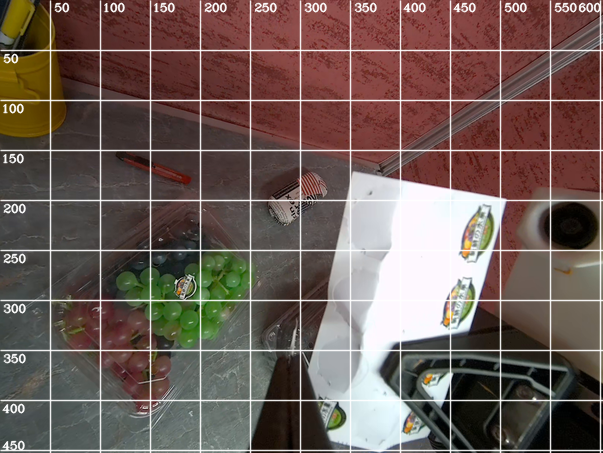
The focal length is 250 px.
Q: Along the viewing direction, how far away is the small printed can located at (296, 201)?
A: 48.4 centimetres
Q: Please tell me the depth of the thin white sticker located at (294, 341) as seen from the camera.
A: 33.8 centimetres
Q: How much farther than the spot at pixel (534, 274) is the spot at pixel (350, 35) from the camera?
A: 25.0 centimetres
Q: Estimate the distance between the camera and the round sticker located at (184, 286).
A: 26.6 centimetres
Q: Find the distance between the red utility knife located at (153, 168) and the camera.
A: 36.7 centimetres
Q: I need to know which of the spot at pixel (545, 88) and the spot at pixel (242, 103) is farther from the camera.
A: The spot at pixel (545, 88)
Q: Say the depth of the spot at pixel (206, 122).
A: 45.9 centimetres
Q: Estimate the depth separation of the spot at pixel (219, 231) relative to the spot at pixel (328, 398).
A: 22.1 centimetres
